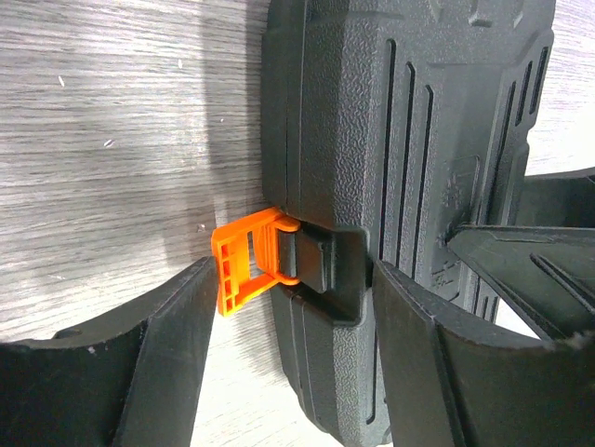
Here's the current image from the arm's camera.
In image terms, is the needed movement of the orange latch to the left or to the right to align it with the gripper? Right
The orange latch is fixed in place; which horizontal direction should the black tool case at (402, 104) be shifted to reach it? Left
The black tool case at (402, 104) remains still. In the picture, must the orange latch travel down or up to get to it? Up
